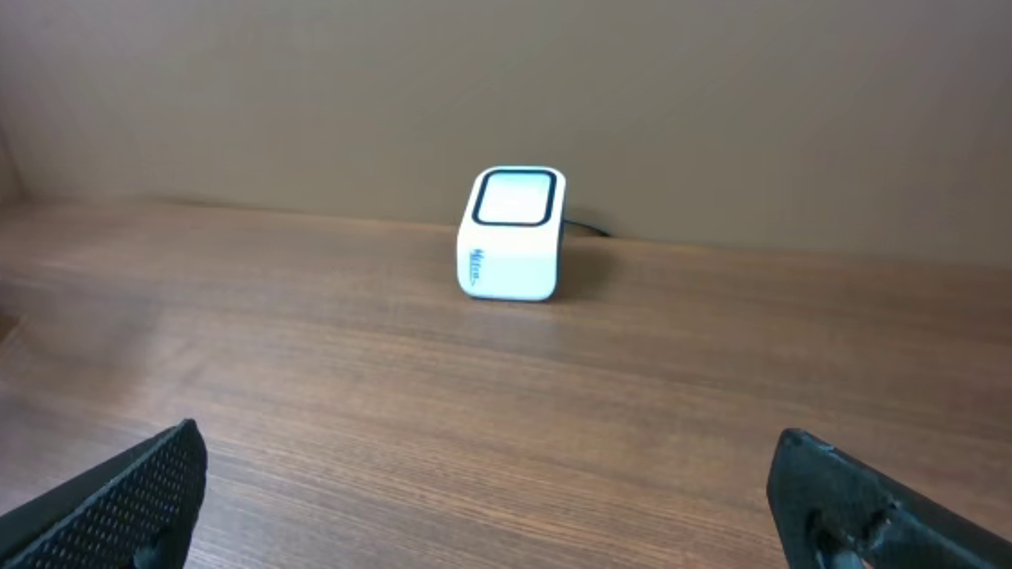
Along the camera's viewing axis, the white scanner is 0.524 m out.
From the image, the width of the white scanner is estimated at 0.090 m.
